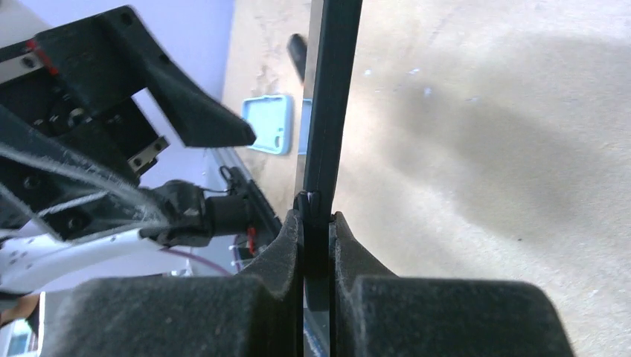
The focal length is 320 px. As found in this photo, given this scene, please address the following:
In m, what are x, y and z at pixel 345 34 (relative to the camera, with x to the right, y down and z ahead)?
(0.007, -0.046, 0.099)

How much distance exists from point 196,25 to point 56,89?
0.465 metres

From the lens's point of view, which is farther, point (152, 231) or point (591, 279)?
point (152, 231)

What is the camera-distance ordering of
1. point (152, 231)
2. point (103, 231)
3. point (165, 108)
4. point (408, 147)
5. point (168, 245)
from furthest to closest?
point (168, 245)
point (152, 231)
point (408, 147)
point (165, 108)
point (103, 231)

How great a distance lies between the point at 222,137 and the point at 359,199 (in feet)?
0.462

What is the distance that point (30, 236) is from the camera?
41.9cm

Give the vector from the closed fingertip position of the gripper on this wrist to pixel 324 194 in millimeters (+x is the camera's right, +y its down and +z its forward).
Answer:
(3, -11, -29)

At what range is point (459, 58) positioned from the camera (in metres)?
0.212

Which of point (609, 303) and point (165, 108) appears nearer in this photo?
point (609, 303)

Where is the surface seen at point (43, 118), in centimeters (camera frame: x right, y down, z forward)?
(-15.5, -3.6, 17.8)

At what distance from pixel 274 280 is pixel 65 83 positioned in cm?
19.7

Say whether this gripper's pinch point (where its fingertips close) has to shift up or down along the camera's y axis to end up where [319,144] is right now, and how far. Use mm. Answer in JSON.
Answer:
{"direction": "up", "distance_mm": 29}

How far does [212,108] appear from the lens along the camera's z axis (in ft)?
0.677

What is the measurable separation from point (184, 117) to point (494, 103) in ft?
0.659

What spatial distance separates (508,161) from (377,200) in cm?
11.6

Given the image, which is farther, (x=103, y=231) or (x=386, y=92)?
(x=386, y=92)

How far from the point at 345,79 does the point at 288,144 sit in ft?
1.025

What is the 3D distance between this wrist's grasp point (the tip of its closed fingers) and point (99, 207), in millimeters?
121

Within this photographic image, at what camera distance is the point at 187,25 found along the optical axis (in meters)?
0.577

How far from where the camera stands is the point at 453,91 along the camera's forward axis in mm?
217

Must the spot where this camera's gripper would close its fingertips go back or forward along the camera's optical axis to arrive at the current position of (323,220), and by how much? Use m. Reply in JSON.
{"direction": "back", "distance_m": 0.028}

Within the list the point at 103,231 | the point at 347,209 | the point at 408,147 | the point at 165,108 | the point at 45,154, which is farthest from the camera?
the point at 347,209

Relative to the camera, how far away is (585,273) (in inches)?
6.28

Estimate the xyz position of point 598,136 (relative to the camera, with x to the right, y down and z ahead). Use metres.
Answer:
(0.133, -0.023, 0.153)

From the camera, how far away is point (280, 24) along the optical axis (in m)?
0.423

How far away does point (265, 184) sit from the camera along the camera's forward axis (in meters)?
0.485

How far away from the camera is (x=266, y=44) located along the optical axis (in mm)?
461
